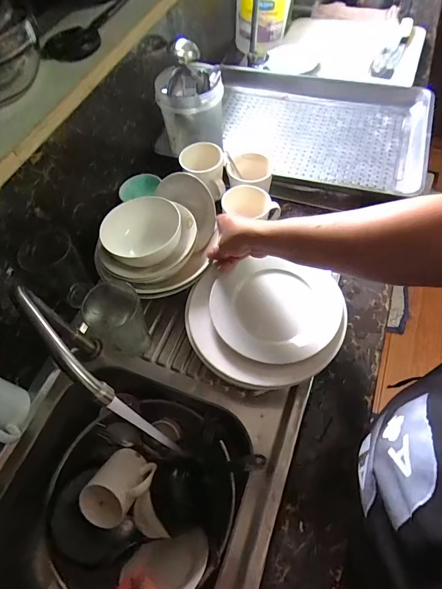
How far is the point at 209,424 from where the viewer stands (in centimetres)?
60.4

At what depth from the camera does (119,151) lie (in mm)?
712

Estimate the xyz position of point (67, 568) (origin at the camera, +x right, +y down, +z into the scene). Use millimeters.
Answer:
(-229, 410, 516)

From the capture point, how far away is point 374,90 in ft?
2.742

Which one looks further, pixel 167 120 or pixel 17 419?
pixel 167 120

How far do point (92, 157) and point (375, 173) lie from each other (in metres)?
0.569

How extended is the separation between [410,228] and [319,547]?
408mm

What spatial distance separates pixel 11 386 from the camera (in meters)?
0.532

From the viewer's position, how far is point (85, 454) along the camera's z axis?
61.4 centimetres

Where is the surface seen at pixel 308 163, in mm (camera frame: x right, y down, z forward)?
(192, -289, 761)

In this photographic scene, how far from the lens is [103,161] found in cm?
67.0

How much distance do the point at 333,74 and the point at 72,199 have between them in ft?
4.395

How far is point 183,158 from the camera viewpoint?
0.658 m

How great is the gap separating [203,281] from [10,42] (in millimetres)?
382

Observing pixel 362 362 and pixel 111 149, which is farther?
pixel 111 149

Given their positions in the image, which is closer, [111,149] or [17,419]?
[17,419]

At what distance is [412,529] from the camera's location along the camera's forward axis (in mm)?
277

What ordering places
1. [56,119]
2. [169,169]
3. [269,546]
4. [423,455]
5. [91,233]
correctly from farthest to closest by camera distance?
[169,169]
[91,233]
[269,546]
[56,119]
[423,455]

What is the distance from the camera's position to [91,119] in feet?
1.997

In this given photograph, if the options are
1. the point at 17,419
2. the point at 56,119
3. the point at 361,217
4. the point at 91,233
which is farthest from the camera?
the point at 91,233

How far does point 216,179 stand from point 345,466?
0.537 m

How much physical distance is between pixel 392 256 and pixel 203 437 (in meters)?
0.431

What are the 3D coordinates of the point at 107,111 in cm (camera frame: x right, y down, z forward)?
(-21.2, -34.2, 64.6)
